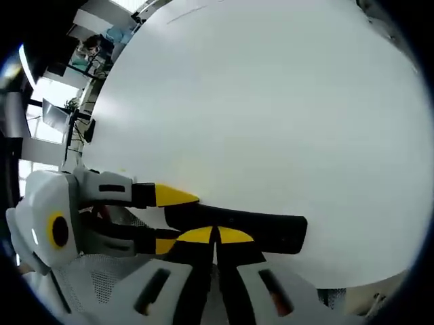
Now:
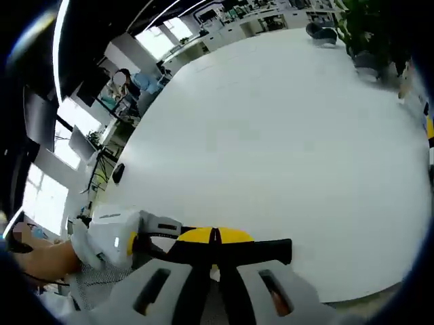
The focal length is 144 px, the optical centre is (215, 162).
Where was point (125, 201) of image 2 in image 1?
[97, 161]
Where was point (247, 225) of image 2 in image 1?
[236, 178]
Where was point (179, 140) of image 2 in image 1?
[145, 74]
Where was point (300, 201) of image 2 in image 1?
[318, 143]
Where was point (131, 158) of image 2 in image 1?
[103, 111]
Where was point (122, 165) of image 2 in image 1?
[93, 121]
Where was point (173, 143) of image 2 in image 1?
[139, 79]
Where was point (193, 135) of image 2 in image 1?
[161, 65]
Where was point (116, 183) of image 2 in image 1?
[89, 142]
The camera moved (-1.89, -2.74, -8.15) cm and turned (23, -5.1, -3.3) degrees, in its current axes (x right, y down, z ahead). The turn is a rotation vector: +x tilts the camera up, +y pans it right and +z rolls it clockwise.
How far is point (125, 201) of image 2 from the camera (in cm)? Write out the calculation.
Match in image 1: (97, 161)
Lens distortion: too large to triangulate
Estimated depth ~ 42.9 cm
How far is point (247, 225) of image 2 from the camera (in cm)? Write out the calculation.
Match in image 1: (236, 178)
Lens distortion: too large to triangulate
Estimated depth ~ 20.3 cm
